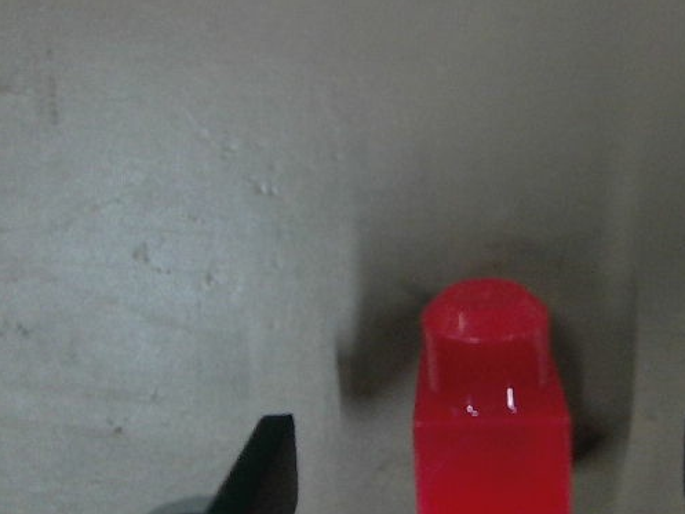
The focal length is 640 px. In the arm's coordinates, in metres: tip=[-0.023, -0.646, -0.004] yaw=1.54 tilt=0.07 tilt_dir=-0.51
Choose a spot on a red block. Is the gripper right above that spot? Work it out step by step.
Red block: pixel (494, 426)
Where the gripper would land: (486, 426)
Offset right in the image ≈ 0.000 m
Offset up in the image ≈ 0.018 m
Image right, in the arm's axes = (cos(yaw), sin(yaw)) = (cos(1.54), sin(1.54)) = (0.031, 1.000)
Image up, in the arm's axes = (-sin(yaw), cos(yaw)) = (-1.000, 0.031)
Move = offset right × image right + offset up × image up = 0.000 × (0.031, 1.000) + 0.018 × (-1.000, 0.031) = (-0.018, 0.001) m
New position = tip + move = (-0.023, -0.646) + (-0.018, 0.001) = (-0.041, -0.645) m
Length of the move = √((-0.018)² + 0.001²) = 0.018 m
Lined up (within 0.02 m)? 0.018 < 0.02, so yes
